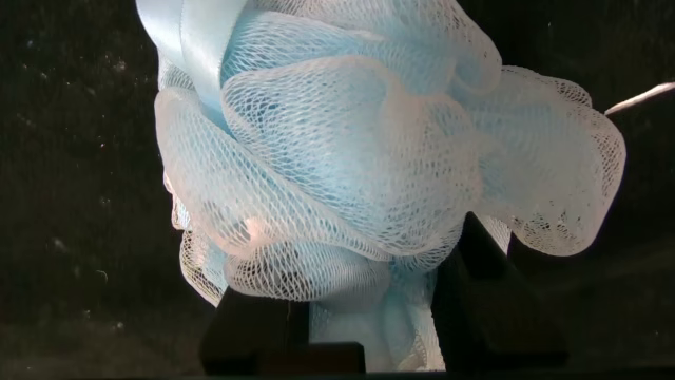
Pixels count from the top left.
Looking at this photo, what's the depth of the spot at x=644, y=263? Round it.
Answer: 18 centimetres
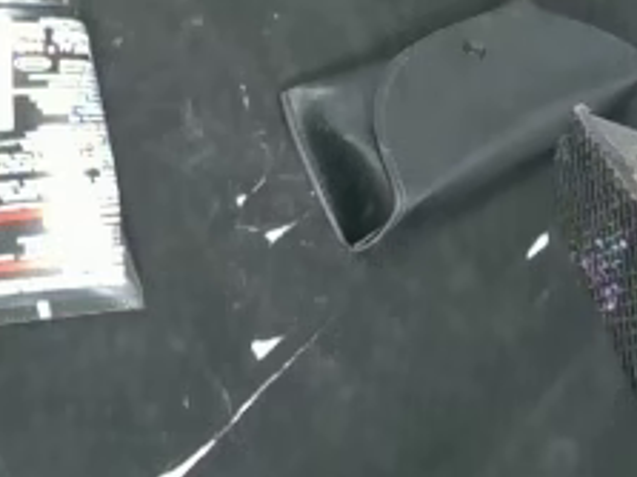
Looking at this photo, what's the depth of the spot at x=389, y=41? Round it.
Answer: 42 centimetres
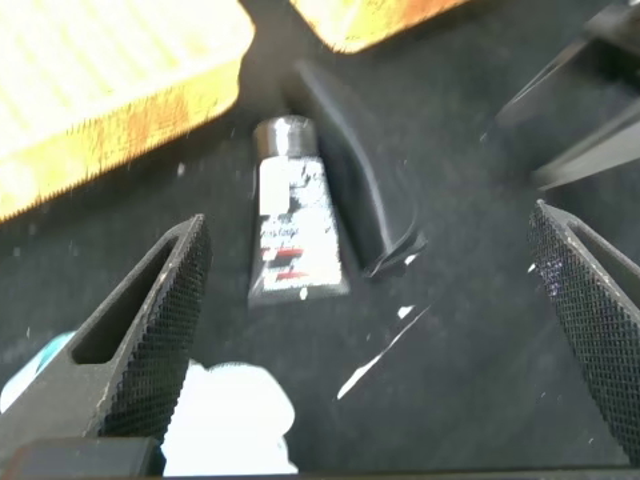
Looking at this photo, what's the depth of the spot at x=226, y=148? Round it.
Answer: 34 centimetres
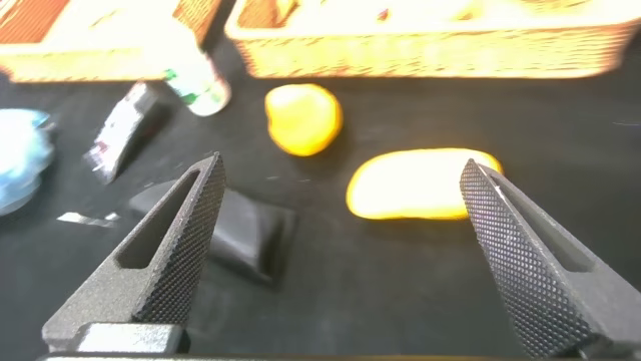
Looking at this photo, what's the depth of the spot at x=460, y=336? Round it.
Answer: 24 centimetres
